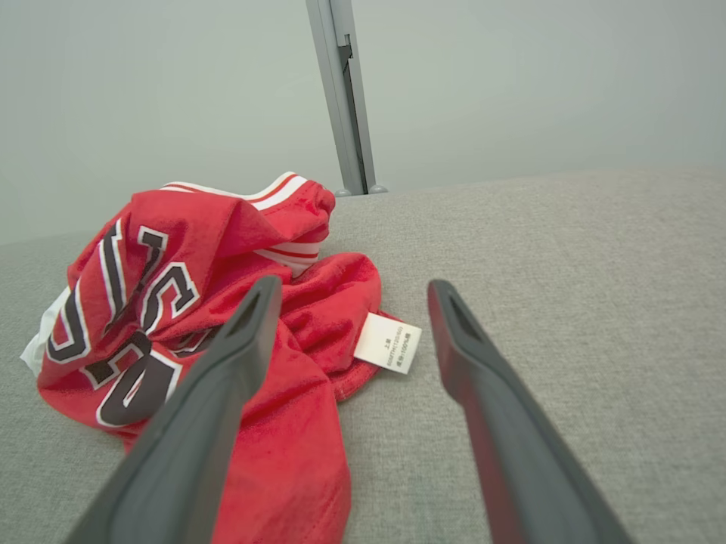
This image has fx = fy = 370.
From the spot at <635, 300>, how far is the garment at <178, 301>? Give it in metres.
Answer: They're about 0.261 m apart.
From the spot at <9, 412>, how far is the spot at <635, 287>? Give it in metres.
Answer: They're about 0.410 m apart.
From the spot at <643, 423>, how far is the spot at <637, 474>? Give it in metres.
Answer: They're about 0.025 m apart.
